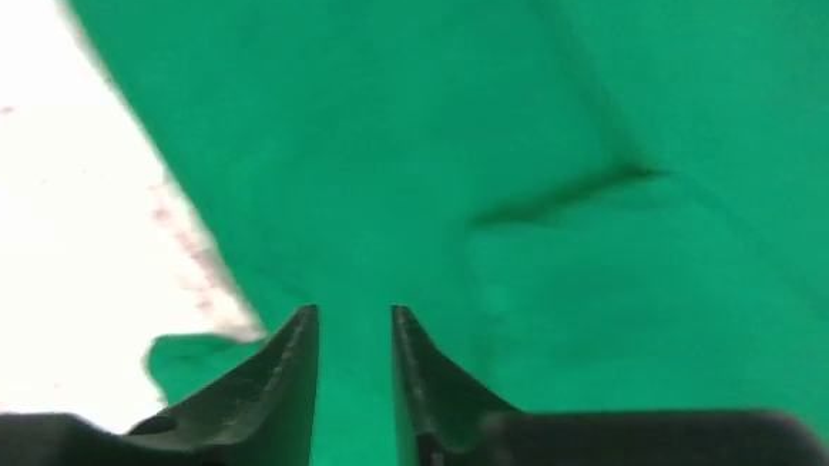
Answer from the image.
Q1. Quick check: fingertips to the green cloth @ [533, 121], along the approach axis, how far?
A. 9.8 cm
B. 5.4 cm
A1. A

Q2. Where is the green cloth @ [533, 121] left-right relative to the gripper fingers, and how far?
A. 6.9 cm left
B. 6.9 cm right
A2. B

